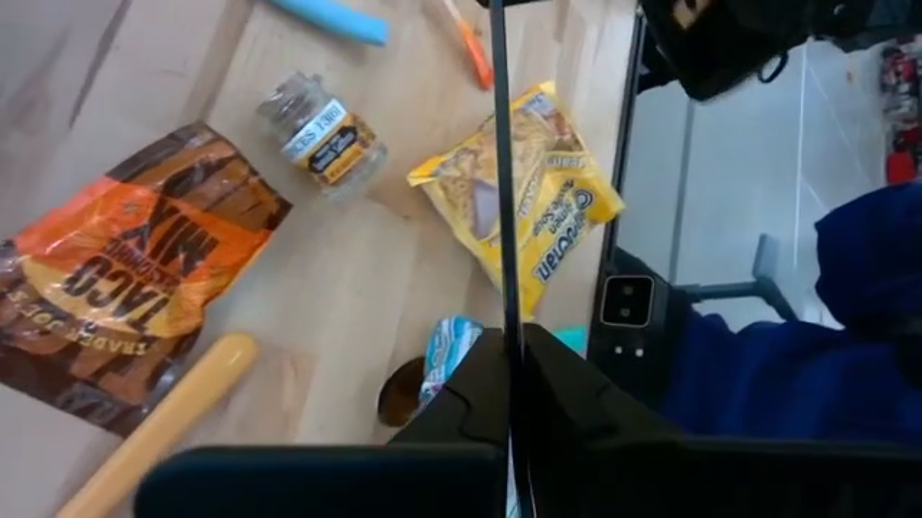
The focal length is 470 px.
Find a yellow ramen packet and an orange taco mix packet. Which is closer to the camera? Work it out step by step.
Yellow ramen packet: pixel (526, 187), depth ~ 29.5 cm
Orange taco mix packet: pixel (130, 301), depth ~ 19.0 cm
Comparison: 19.0 < 29.5
Closer to the camera: orange taco mix packet
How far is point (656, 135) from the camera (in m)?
2.208
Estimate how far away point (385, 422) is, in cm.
25.1
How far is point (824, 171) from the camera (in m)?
3.893
